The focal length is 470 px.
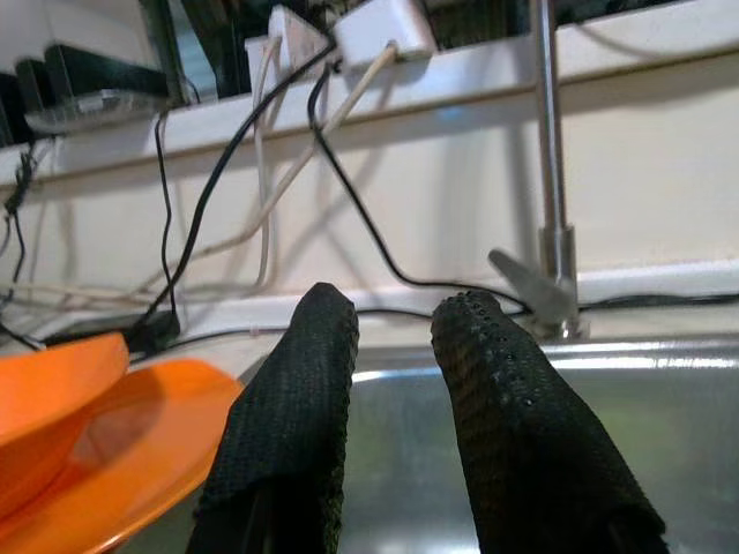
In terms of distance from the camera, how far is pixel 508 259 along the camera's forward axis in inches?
13.33

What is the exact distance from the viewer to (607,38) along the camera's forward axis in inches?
13.36

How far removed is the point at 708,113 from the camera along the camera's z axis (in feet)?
1.192

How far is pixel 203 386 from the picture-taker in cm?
34.7

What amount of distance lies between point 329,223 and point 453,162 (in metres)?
0.137

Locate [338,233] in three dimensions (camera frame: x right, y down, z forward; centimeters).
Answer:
(-3.4, -3.4, 47.2)

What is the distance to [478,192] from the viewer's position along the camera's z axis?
425 mm

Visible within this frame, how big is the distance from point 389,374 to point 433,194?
0.173m

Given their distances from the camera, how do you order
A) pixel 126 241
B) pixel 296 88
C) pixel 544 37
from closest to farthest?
pixel 544 37, pixel 296 88, pixel 126 241

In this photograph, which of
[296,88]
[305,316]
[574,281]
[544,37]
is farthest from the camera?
[296,88]

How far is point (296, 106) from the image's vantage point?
41.7cm

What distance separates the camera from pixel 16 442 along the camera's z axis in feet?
0.679

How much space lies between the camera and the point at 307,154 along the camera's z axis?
0.377 metres

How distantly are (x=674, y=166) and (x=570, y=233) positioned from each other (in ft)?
0.377

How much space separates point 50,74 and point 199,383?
1.466ft

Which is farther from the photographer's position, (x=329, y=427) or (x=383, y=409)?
(x=383, y=409)

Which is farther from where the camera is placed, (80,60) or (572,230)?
(80,60)

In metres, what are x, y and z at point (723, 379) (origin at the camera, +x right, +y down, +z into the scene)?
(0.239, 0.077, 0.313)

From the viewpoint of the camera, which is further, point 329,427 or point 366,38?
point 366,38

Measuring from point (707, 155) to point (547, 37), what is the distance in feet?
0.565

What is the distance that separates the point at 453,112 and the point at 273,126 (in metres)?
0.165

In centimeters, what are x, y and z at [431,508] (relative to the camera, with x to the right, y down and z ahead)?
(4.9, 20.4, 38.6)

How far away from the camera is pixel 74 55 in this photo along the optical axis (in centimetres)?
54.4
